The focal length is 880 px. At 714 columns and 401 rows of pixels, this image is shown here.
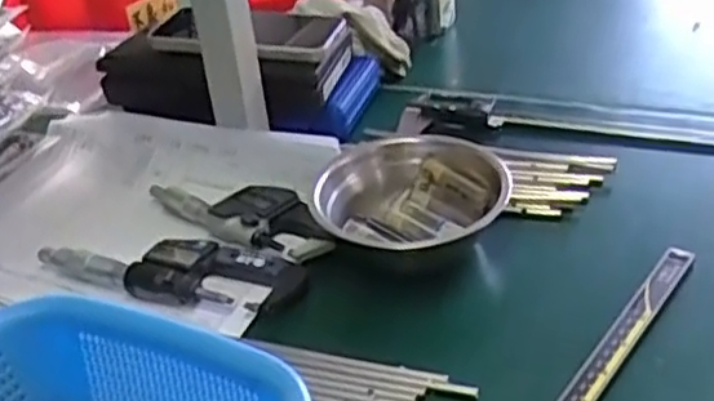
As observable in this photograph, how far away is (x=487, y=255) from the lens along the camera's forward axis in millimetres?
582

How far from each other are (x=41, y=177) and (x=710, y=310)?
0.493 m

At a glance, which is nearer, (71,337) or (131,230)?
(71,337)

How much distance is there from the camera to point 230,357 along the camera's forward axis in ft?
1.374

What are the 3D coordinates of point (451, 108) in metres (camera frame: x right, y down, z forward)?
(0.076, -0.074, 0.709)

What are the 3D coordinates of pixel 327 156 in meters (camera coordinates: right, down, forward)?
(-0.021, -0.031, 0.612)

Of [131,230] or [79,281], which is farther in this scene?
[131,230]

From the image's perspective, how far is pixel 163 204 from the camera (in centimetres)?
63.6

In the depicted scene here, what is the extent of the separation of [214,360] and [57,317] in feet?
0.313

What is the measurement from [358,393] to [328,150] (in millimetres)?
190

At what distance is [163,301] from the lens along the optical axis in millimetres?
551

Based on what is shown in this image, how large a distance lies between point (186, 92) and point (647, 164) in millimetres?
343

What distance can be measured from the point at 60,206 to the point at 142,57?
13.0cm

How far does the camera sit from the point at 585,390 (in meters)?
0.466

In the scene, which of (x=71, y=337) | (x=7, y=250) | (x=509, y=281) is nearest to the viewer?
(x=71, y=337)

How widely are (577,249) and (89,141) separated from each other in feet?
1.286

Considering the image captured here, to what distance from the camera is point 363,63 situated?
0.728 meters

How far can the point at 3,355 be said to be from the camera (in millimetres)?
458

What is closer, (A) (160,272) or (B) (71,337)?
(B) (71,337)

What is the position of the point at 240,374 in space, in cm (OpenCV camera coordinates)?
(-5.5, 8.2, 41.6)

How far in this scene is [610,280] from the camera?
558mm

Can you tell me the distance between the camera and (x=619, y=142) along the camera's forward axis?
66.0cm

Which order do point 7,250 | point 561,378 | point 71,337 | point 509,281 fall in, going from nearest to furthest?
point 71,337, point 561,378, point 509,281, point 7,250
